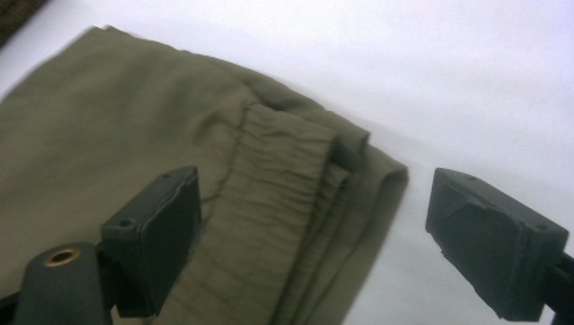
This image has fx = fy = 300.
<question>How far away from the viewer does the spot at pixel (428, 167) sit?</question>
<answer>It's about 15.2 cm away.</answer>
<question>How far into the scene is the elastic waistband seen at (284, 203), counting from the camera?</question>
<answer>13.1 cm.</answer>
<question>Taking the spot at pixel (230, 190) as the closer one, how much farther is the spot at pixel (157, 155)?</question>
<answer>Around 3.7 cm deeper.</answer>
<question>Estimate the camera's range to the spot at pixel (569, 103).</question>
<answer>The depth is 15.0 cm.</answer>
<question>Distance from camera to the spot at pixel (168, 110) minus distance to the spot at pixel (433, 255): what is it?</question>
<answer>Roughly 3.7 cm farther from the camera.</answer>
<question>Could you tell me how far apart the spot at pixel (230, 190) and the elastic waistband seen at (284, 203) really are?</question>
<answer>I'd say 2.9 cm.</answer>
<question>Work out how far the spot at pixel (348, 58) is from the camera's viewpoint.</question>
<answer>Maybe 19.1 cm.</answer>
<question>What distance is there between the spot at pixel (348, 58) and the spot at pixel (168, 110)?</question>
<answer>My estimate is 11.7 cm.</answer>
